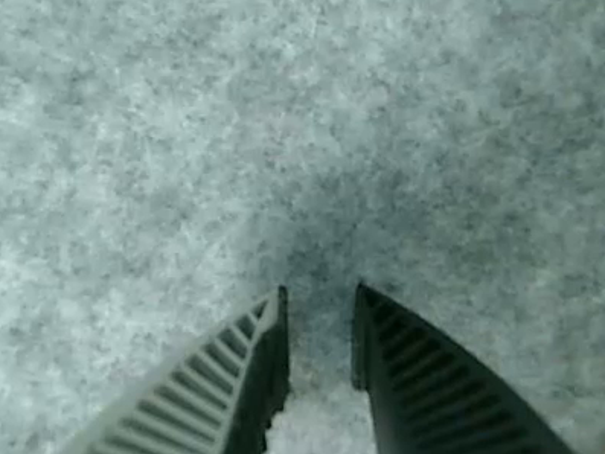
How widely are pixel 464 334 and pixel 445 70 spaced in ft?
0.15

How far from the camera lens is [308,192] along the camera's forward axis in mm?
115

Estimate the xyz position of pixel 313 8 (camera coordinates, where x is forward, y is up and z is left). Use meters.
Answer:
(0.107, 0.034, -0.002)

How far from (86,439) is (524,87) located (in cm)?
8.3

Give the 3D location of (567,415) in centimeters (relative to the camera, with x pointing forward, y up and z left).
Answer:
(12.5, -3.4, -4.7)

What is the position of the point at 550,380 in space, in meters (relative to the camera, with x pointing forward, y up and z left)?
(0.123, -0.027, -0.044)

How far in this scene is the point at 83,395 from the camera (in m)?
0.12

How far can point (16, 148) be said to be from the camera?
0.368 ft

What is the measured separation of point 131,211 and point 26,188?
0.055 feet

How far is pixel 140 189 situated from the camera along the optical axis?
0.12 metres

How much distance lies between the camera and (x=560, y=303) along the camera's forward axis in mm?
120

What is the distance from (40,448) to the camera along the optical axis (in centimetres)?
12.6

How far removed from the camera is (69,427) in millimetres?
126

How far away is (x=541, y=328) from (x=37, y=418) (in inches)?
3.49

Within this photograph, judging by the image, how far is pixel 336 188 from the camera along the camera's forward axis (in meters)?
0.12

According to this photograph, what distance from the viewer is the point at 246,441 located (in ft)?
0.31

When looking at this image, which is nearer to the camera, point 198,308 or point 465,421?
point 465,421

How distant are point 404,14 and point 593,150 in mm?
39
